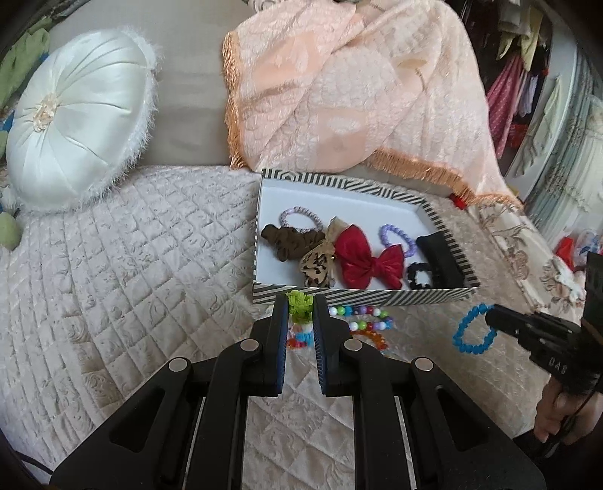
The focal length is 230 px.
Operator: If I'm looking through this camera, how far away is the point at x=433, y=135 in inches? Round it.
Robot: approximately 17 in
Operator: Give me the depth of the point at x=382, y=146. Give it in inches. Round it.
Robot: approximately 18 in
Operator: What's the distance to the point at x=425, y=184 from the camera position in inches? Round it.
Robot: approximately 22 in
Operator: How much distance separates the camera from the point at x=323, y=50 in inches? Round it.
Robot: approximately 13 in
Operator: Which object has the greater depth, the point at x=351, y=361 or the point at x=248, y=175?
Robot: the point at x=248, y=175
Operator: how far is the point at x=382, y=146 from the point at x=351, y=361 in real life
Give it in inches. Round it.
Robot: approximately 19 in
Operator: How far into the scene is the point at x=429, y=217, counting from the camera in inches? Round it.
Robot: approximately 16 in
